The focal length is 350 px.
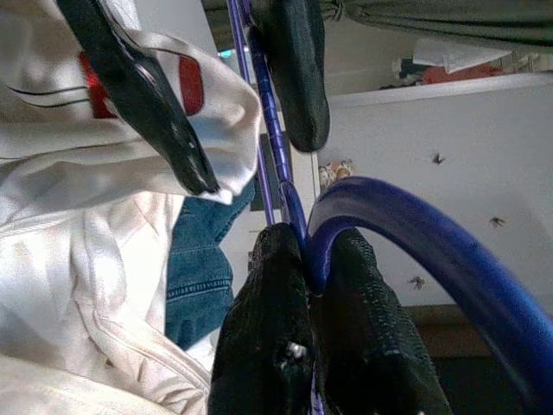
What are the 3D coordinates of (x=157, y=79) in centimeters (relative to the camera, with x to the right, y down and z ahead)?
(-3.6, -3.8, 10.8)

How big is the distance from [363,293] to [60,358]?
211 mm

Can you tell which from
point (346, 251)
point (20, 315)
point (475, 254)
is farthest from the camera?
point (20, 315)

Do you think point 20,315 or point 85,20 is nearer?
point 85,20

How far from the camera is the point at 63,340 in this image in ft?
0.678

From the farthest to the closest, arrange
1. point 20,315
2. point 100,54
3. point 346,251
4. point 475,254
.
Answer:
point 20,315 → point 100,54 → point 346,251 → point 475,254

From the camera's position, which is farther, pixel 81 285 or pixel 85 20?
pixel 81 285

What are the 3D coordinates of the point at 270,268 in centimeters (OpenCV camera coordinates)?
(-0.1, 1.3, 7.1)

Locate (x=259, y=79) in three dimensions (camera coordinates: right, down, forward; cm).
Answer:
(-0.6, -4.3, 12.3)

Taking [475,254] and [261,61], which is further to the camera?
[261,61]

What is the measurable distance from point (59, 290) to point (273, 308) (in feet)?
0.649

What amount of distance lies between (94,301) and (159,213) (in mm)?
77

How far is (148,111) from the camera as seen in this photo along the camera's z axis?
10.8 centimetres

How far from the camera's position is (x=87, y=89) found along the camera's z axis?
0.168 metres

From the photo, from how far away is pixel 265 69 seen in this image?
0.122 m

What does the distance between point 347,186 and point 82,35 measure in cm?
9.4

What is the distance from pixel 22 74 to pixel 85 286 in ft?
0.418

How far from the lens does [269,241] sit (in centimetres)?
8.1

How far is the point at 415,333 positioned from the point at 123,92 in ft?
0.326

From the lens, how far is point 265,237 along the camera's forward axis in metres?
0.084

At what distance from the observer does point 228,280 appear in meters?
0.369

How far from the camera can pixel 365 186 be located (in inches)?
2.29

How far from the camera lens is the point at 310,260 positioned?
0.073m
